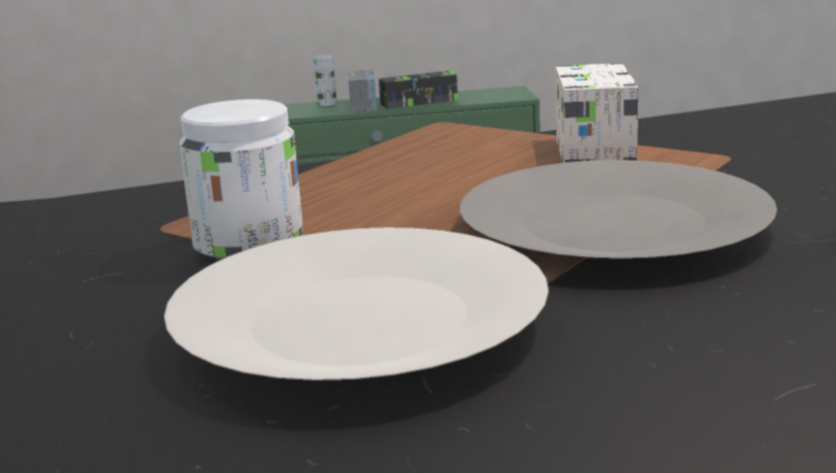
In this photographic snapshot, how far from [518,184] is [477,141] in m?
0.204

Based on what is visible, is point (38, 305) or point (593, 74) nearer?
point (38, 305)

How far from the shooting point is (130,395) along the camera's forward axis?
57.9cm

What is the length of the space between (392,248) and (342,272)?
4.1 centimetres

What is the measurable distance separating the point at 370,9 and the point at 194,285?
10.606 ft

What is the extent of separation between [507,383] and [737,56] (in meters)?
3.722

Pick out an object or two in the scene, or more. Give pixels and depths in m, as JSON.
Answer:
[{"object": "plate", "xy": [618, 209], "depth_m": 0.821}]

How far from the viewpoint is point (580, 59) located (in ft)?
12.934

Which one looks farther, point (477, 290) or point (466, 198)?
point (466, 198)

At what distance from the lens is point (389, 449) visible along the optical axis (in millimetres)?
511

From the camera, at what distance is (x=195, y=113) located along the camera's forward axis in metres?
0.761

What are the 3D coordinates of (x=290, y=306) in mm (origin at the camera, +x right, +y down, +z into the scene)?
(-82, 46, 672)

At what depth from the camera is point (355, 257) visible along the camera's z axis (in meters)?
0.731

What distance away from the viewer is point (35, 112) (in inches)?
148.44

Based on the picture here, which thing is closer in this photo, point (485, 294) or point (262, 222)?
point (485, 294)

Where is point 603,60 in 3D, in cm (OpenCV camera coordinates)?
(70.6, -66.9, 395.4)

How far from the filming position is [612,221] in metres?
0.795

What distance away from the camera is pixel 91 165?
3.856m
